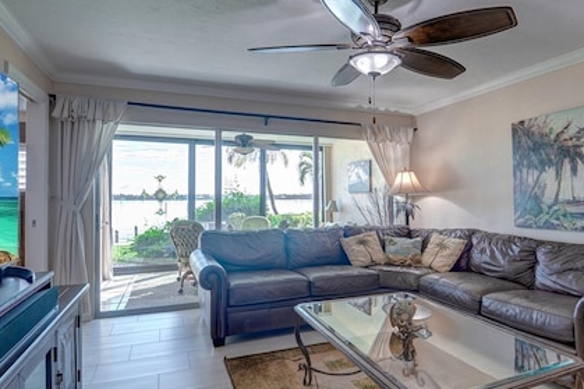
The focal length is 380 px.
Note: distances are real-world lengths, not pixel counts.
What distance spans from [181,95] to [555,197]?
4.02m

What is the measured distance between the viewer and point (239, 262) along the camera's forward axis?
13.3ft

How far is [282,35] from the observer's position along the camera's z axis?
2951 mm

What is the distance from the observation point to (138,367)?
9.65 ft

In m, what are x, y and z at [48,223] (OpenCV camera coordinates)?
(-2.35, 0.28, 3.91)

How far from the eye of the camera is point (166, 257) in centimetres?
499

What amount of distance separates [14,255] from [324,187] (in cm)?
385

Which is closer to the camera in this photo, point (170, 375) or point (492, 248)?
point (170, 375)

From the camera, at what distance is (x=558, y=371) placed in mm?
1565

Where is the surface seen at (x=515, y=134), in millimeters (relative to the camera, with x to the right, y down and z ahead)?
(2320, -623, 3762)

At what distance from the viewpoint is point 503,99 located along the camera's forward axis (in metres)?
3.95

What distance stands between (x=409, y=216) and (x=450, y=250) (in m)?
1.44

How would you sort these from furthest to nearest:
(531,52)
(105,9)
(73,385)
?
(531,52) > (105,9) > (73,385)

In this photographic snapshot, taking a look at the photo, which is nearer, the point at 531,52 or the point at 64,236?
the point at 531,52

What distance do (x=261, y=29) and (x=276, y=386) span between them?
2.54m

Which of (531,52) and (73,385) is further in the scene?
(531,52)

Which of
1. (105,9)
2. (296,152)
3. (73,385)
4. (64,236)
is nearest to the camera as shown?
(73,385)

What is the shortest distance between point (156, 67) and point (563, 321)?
13.0ft

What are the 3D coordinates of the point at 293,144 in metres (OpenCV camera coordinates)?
(0.04, -0.69, 5.22)

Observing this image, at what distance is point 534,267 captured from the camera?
3.28 metres

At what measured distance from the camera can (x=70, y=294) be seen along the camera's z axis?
2247 mm

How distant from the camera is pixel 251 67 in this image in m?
3.75

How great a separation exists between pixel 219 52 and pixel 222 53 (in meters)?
0.04
